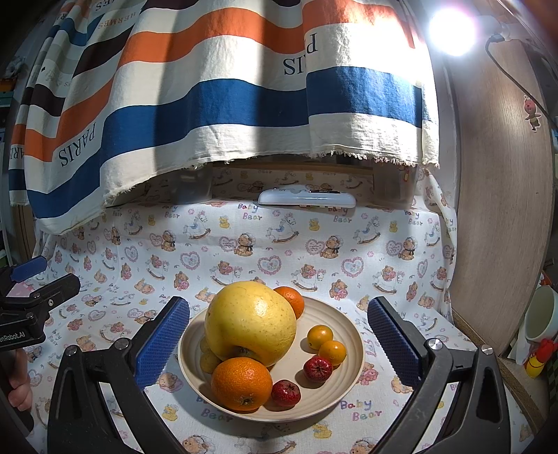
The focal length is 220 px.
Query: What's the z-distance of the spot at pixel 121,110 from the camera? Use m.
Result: Around 0.183 meters.
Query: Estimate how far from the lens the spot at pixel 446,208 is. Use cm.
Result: Looks like 27.9 centimeters.
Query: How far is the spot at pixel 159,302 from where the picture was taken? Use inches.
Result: I'd say 11.5 inches.
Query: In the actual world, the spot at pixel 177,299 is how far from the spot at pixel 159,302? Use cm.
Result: My estimate is 25.1 centimeters.
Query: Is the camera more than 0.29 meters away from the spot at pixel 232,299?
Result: no
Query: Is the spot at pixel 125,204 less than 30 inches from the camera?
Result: yes
